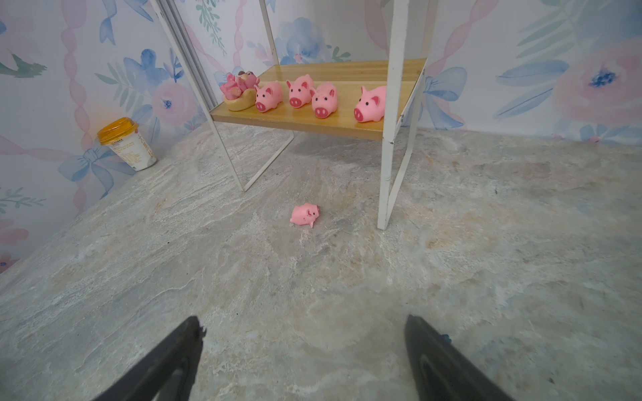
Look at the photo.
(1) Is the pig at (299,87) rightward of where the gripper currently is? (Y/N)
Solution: N
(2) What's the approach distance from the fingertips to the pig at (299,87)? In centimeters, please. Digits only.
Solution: 26.3
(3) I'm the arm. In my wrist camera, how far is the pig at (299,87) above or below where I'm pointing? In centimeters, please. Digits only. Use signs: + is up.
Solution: 8.1
